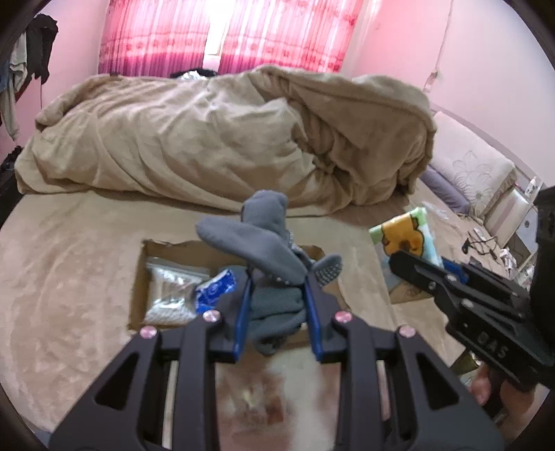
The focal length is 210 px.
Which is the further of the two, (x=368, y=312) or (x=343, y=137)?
(x=343, y=137)

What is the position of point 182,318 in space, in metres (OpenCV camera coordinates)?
(-0.106, 0.107, 0.209)

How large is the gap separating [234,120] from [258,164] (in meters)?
0.103

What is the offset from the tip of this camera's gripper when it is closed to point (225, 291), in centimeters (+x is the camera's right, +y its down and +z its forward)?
(-5.7, 4.1, 9.9)

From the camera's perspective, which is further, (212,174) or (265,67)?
(265,67)

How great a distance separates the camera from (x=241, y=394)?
0.615 ft

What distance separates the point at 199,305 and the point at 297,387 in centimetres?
16.1

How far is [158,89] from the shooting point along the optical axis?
1.492 ft

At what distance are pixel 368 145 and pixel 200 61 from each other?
244.2 centimetres

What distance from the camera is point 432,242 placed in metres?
0.114

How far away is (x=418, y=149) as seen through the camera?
39.7 cm

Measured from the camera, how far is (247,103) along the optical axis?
48.3 cm

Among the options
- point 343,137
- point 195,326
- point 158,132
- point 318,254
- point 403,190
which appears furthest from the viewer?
point 403,190

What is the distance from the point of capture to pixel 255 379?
0.206 meters

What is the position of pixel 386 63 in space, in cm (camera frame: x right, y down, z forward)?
(128.2, -186.0, 167.9)

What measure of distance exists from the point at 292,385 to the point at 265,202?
23.1 centimetres

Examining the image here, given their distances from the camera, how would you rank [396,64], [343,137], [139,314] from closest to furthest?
[139,314]
[343,137]
[396,64]

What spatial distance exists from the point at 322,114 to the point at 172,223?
36.9cm

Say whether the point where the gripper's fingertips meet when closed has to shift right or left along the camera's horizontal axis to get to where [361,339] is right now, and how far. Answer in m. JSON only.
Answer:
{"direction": "right", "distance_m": 0.030}

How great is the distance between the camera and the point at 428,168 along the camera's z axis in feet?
3.489

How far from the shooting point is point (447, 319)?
0.321 meters

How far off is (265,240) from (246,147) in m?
0.306

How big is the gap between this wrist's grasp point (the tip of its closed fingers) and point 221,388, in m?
0.176

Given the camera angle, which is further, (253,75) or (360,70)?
(360,70)

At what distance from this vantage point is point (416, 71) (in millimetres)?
1358

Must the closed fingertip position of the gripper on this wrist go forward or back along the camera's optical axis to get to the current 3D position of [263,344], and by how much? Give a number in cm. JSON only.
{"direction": "back", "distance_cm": 3.1}

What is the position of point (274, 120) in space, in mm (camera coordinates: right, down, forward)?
(-3, -200, 375)
